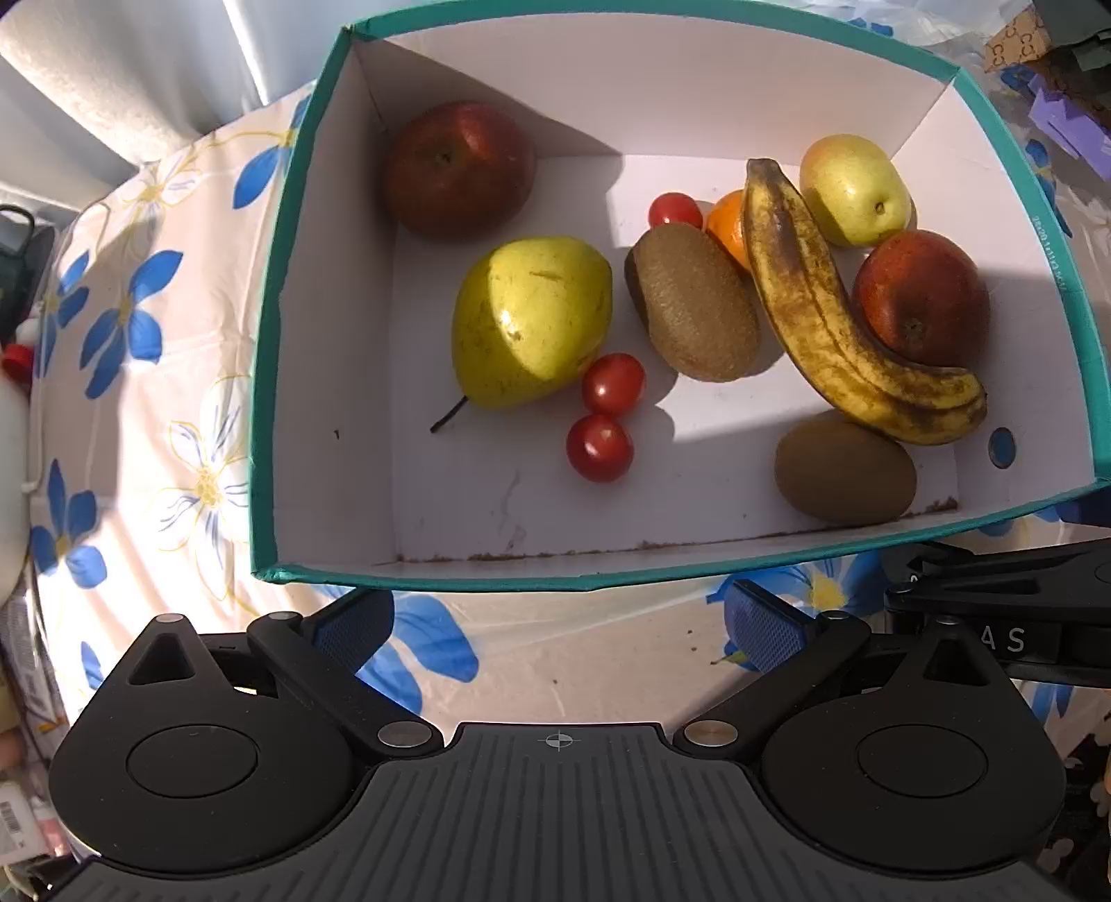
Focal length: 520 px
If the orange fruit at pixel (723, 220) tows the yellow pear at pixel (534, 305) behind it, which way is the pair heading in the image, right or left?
Right
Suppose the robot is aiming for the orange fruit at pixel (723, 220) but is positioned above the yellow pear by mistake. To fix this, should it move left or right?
Right
